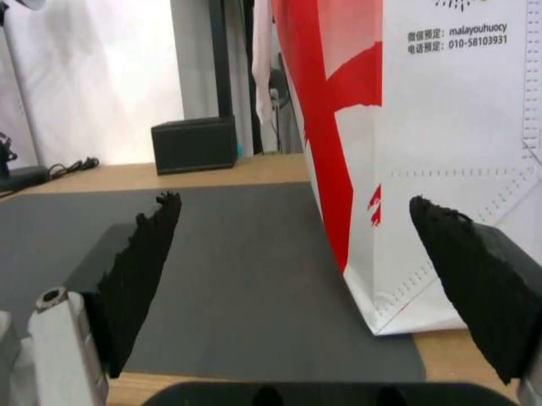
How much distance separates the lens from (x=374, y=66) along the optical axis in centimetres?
18.3

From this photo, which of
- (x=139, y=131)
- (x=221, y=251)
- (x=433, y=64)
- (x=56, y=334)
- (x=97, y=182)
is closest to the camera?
(x=56, y=334)

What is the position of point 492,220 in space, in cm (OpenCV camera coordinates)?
(14.9, 0.9, 18.3)

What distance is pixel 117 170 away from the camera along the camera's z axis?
2.692ft

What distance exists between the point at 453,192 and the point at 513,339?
12.9 centimetres

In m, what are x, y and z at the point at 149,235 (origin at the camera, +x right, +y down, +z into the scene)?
(-0.042, 0.009, 0.095)

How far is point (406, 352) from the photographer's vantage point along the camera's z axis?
0.207 m

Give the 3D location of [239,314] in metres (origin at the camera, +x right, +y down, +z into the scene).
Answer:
(-0.030, 0.079, 0.259)

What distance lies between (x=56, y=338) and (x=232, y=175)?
596 millimetres

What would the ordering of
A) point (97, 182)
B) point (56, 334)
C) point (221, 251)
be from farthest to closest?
point (97, 182)
point (221, 251)
point (56, 334)

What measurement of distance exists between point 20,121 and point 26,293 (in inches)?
32.26

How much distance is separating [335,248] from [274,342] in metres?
0.081

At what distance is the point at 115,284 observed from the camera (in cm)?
7.7

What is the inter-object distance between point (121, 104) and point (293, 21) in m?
0.799

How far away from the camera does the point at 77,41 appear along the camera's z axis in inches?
32.90

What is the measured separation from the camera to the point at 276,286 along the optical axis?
0.945 ft

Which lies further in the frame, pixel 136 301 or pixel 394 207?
pixel 394 207

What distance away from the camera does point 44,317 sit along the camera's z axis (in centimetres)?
6.4

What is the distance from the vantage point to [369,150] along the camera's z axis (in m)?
0.194

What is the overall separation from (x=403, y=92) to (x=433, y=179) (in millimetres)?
49

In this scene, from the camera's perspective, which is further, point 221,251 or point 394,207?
point 221,251

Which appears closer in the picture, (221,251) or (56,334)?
(56,334)

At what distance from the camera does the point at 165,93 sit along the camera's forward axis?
2.709 feet
